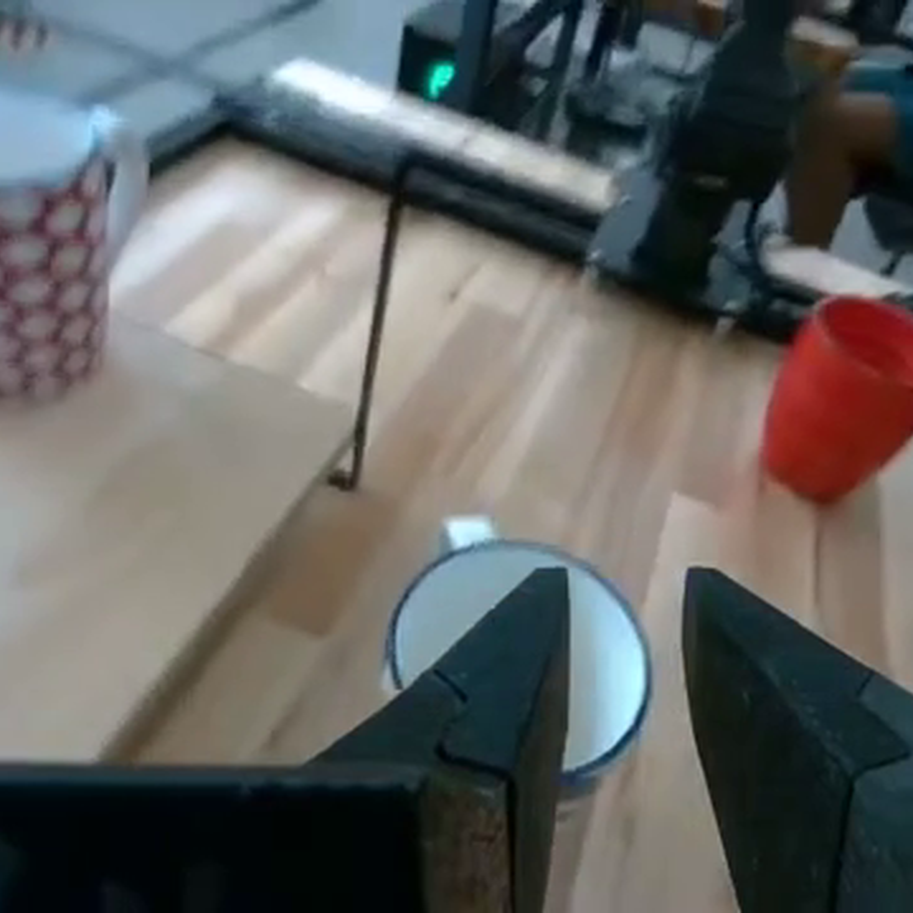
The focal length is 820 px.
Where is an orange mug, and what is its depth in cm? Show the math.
Location: (868, 379)
Edge pixels: (779, 478), (912, 315)
Size in pixels = √((912 − 779)² + (478 − 315)²) = 210 px
True size ≈ 12.4 cm
Depth = focal length × true size / size in pixels = 820 × 12.4 / 210 = 48.4 cm
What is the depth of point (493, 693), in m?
0.07
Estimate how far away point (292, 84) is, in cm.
71.1
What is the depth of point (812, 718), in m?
0.07
